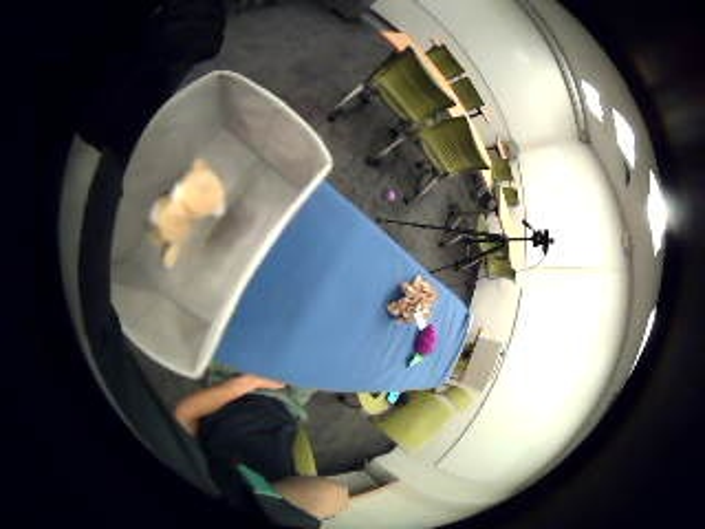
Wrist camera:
The 3D distance between the point at (391, 307) and the point at (340, 126) comes to 57 inches.
The depth offset of the point at (364, 162) relative to the point at (395, 329) is 33 inches.
In the real scene, the point at (287, 285) and the point at (393, 256) are separated by 10 inches, point to point.
